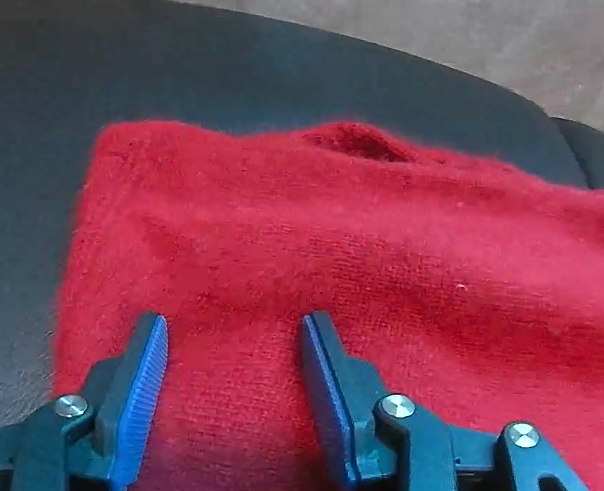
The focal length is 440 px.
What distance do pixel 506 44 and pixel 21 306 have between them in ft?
1.666

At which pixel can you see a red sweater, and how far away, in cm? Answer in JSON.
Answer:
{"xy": [419, 280], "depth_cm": 13.4}

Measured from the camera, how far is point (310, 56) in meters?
0.233

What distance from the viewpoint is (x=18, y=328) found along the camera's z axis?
104 mm

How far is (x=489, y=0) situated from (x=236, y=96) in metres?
0.362

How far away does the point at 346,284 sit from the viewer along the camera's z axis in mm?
130

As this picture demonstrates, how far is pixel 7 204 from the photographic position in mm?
127

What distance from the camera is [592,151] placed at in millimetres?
264

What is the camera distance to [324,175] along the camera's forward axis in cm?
15.4

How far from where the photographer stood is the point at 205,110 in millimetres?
181

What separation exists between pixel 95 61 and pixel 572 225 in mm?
243

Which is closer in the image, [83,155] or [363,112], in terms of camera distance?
[83,155]

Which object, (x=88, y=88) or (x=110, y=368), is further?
(x=88, y=88)

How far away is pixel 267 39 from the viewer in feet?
0.775

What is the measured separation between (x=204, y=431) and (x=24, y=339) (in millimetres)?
57

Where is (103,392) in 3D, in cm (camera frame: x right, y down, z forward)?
(-4.0, 3.2, 8.1)

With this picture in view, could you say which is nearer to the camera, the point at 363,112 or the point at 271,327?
the point at 271,327

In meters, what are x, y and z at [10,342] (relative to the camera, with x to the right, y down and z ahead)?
(-0.080, 0.030, 0.101)
